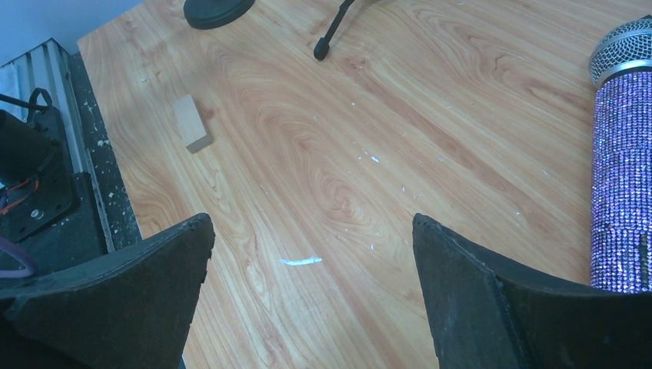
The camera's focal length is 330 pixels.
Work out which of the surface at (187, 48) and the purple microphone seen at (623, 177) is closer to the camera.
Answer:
It's the purple microphone seen at (623, 177).
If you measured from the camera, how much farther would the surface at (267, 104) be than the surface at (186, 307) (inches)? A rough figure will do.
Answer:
9 inches farther.
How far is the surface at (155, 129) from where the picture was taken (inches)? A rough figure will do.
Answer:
That's 15 inches.
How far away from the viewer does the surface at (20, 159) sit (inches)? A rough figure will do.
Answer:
About 14 inches from the camera.
